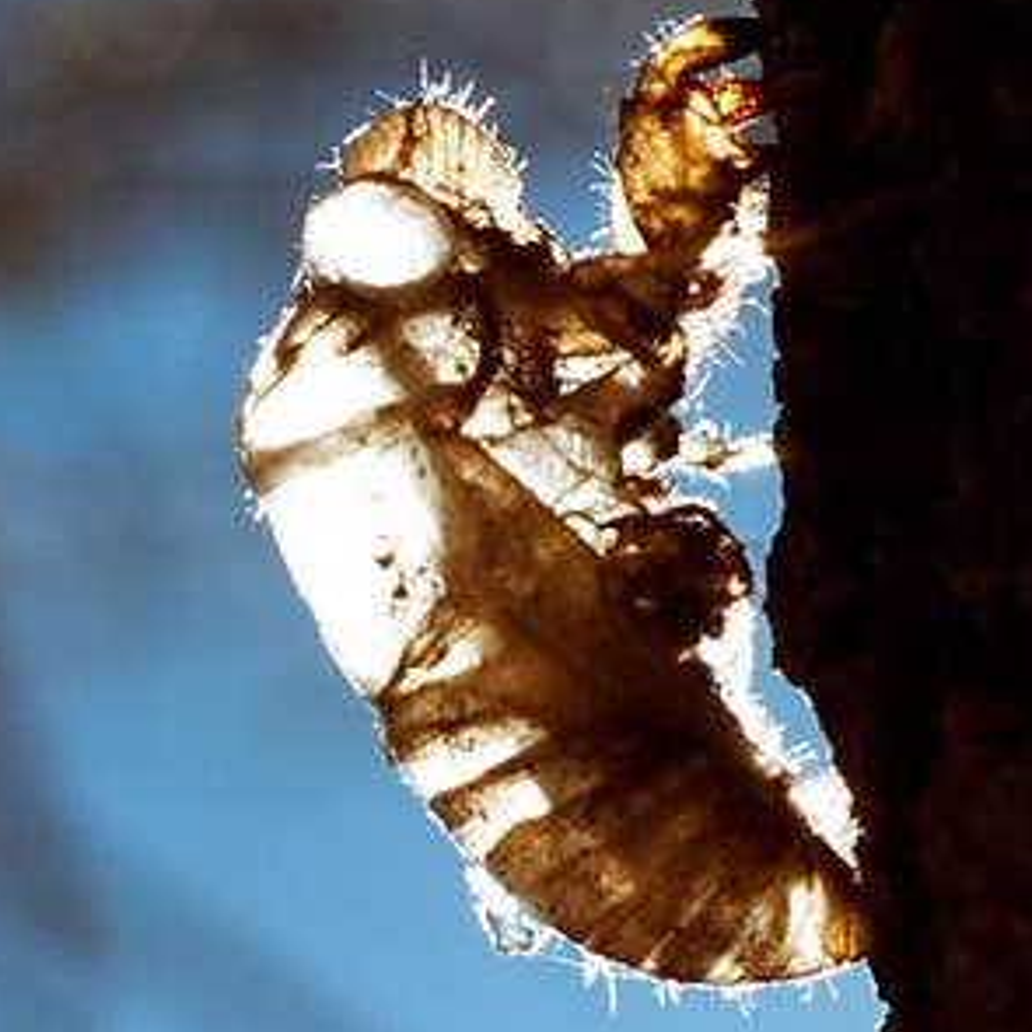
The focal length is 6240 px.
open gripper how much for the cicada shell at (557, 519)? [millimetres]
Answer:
11 millimetres
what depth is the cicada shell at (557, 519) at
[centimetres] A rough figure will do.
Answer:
It's about 17 centimetres away.
